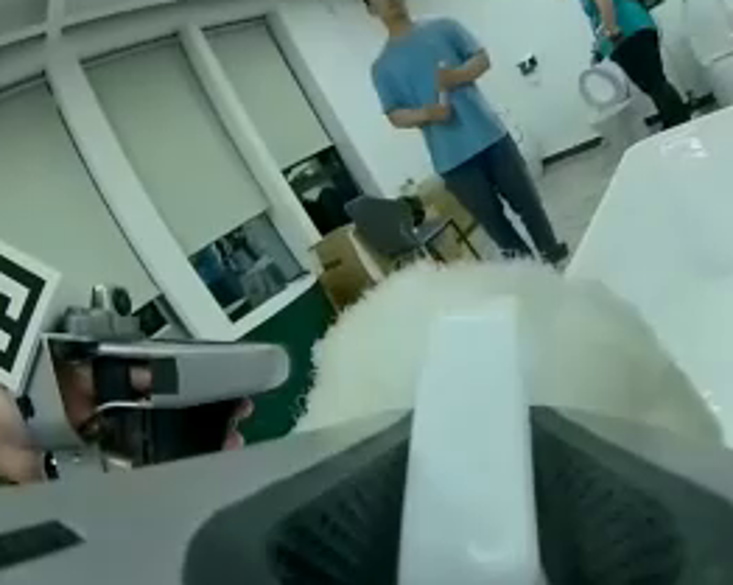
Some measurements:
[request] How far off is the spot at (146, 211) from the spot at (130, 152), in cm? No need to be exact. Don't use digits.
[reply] Forty-three centimetres
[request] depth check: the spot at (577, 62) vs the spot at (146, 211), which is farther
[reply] The spot at (577, 62)
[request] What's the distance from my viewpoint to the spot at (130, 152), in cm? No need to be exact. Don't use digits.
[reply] Two hundred fifty-four centimetres
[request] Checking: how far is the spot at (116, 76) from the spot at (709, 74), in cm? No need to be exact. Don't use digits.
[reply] Four hundred one centimetres
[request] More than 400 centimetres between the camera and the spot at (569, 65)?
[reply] No
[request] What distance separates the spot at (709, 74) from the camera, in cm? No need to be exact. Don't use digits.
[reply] One hundred ninety-seven centimetres
